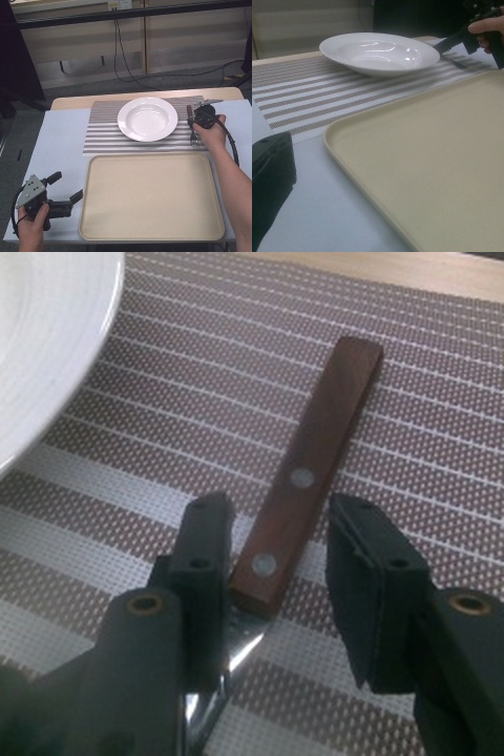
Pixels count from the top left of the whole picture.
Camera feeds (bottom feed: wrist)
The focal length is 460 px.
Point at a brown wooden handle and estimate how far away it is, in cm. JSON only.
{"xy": [312, 451], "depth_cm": 11.2}
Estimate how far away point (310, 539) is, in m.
0.105
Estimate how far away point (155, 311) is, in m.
0.170
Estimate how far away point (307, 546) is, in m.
0.104
